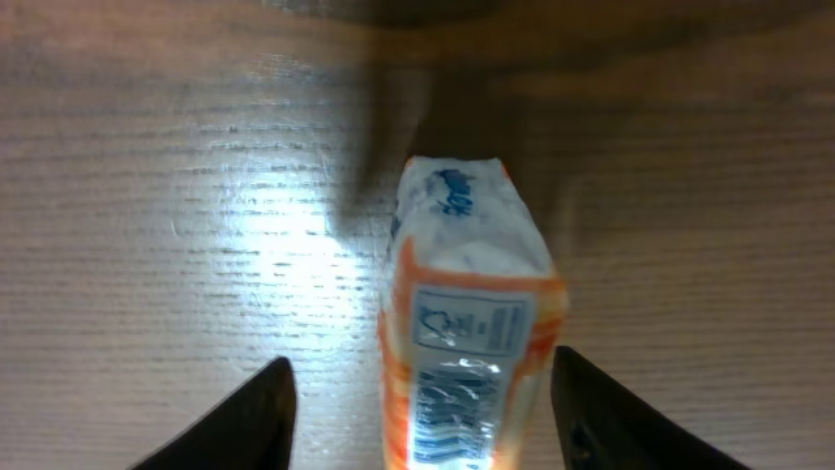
**For the tool to point directly at the white barcode label located at [471, 324], does it move up or down in the camera picture?**
Up.

